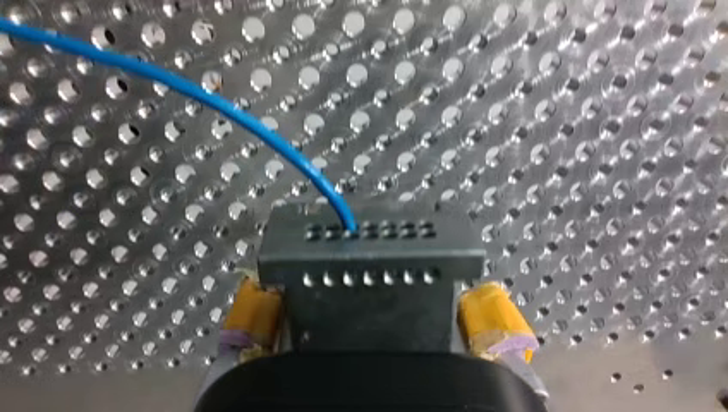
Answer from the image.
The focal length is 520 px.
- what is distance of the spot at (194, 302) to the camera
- 266 millimeters.
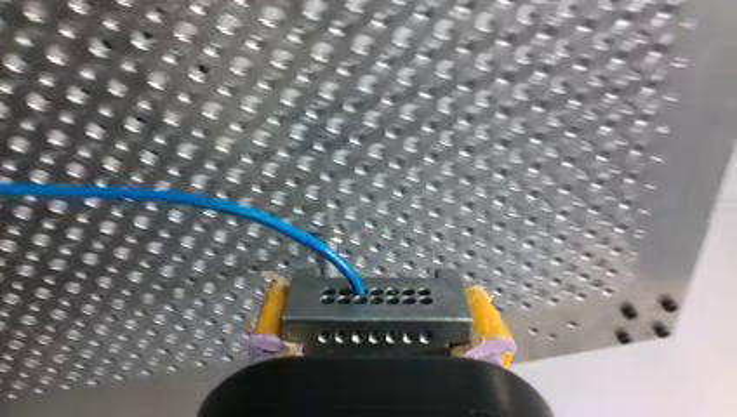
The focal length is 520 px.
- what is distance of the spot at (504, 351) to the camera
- 130 millimeters.
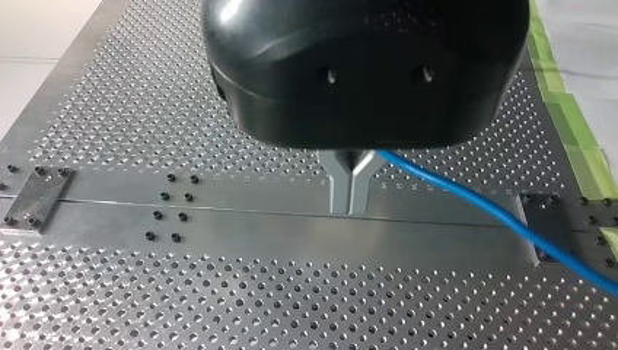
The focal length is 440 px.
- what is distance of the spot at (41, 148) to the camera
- 611 millimeters.
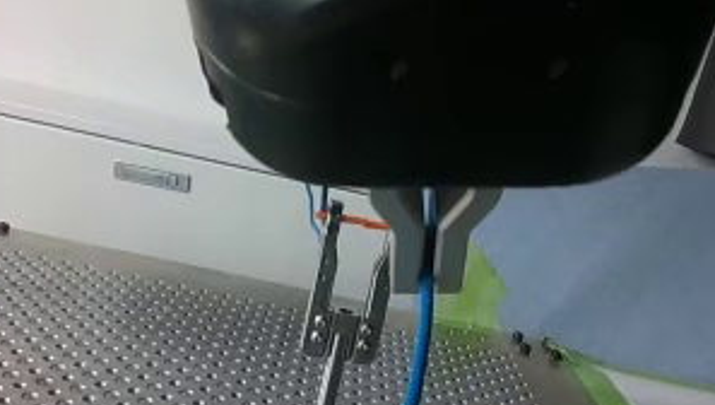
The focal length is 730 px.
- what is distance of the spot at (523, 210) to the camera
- 1079 millimeters.
